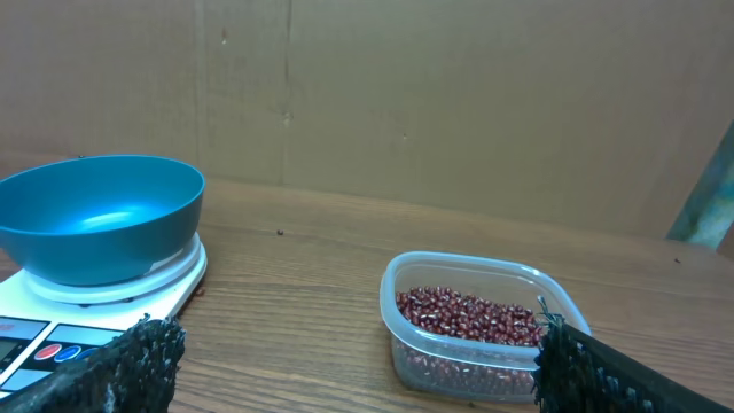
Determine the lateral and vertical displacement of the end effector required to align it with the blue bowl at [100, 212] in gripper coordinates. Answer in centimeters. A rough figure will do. To center the blue bowl at [100, 212] on the tool axis, the gripper moves 28 centimeters to the left and 10 centimeters down.
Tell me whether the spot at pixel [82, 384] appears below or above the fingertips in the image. In the image, the spot at pixel [82, 384] is below the fingertips.
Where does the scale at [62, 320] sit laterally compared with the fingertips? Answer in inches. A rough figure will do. Lining my fingers up with the scale at [62, 320] takes a sideways move of 9 inches to the left.
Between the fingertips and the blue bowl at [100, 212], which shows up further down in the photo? The fingertips are further down in the photo.
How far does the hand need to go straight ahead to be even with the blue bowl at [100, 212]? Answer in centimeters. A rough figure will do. The forward offset of the blue bowl at [100, 212] from the gripper's fingertips along the gripper's pointing direction is 28 centimeters.
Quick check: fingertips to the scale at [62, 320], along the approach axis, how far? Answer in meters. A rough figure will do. In the gripper's forward direction, the gap from the tips to the scale at [62, 320] measures 0.16 meters.
